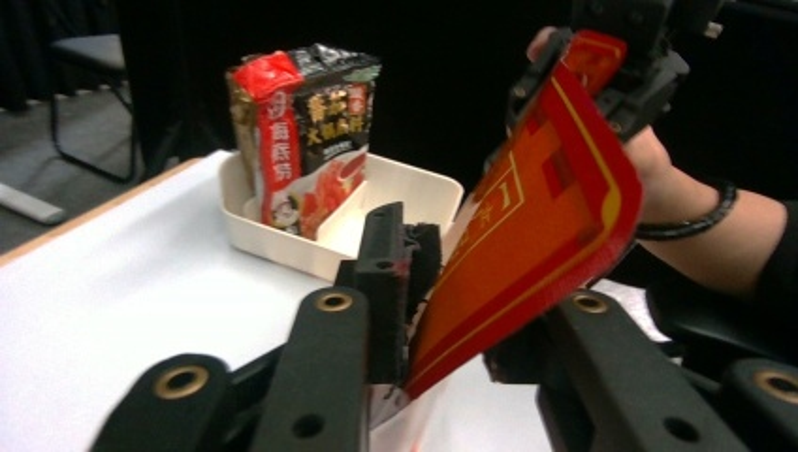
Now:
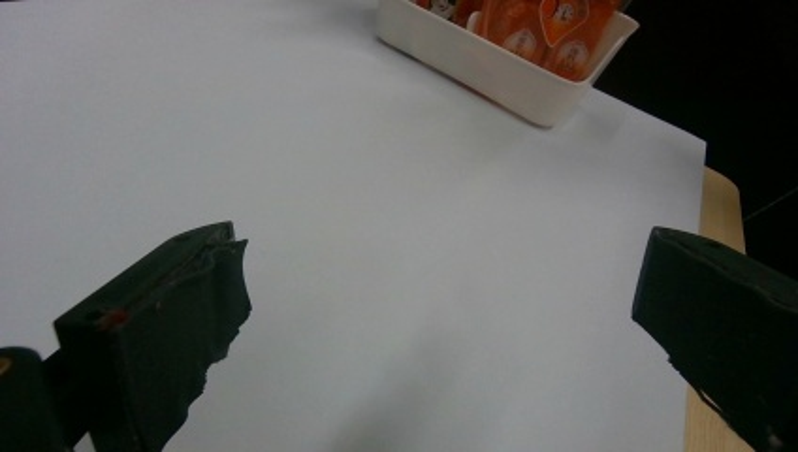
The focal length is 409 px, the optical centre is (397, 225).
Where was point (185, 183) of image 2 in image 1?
out of view
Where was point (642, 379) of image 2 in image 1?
out of view
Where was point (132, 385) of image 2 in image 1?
on the gripper
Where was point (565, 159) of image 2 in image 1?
hidden
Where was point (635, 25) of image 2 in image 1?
[458, 192]
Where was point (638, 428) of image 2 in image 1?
out of view
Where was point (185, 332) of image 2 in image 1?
on the gripper
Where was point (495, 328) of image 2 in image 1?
out of view
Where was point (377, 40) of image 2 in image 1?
[233, 247]
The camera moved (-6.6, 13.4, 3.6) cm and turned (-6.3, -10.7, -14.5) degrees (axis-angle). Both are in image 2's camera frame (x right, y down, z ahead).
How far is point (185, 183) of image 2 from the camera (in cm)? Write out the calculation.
Same point in image 1: out of view, so can't triangulate
Depth ≈ 21.3 cm
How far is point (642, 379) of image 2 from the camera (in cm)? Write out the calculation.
Same point in image 1: out of view, so can't triangulate
Depth ≈ 20.1 cm
